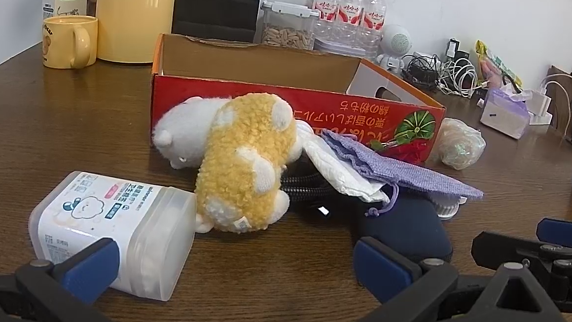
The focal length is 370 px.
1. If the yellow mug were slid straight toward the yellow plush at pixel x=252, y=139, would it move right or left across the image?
Right
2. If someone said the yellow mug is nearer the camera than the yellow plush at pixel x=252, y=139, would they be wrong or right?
Wrong
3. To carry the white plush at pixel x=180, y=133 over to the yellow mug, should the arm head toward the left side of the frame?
Yes
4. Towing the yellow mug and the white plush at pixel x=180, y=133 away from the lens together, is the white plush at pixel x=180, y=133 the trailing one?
Yes
